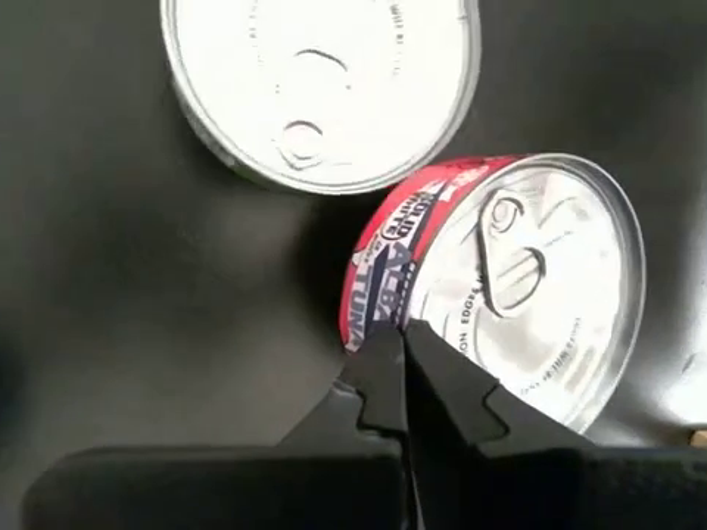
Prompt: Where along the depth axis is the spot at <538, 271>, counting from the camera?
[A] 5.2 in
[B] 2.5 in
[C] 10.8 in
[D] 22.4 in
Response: [A] 5.2 in

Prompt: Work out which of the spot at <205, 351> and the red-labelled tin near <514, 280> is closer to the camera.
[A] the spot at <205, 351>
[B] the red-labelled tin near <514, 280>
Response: [B] the red-labelled tin near <514, 280>

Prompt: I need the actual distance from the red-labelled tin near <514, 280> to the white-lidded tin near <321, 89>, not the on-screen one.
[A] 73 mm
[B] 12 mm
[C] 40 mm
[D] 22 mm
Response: [A] 73 mm

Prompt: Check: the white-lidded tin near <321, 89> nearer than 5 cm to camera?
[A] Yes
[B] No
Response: [B] No

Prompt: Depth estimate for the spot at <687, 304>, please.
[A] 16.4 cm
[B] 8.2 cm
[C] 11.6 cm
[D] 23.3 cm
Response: [D] 23.3 cm

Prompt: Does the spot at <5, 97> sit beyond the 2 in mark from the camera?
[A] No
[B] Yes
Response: [B] Yes

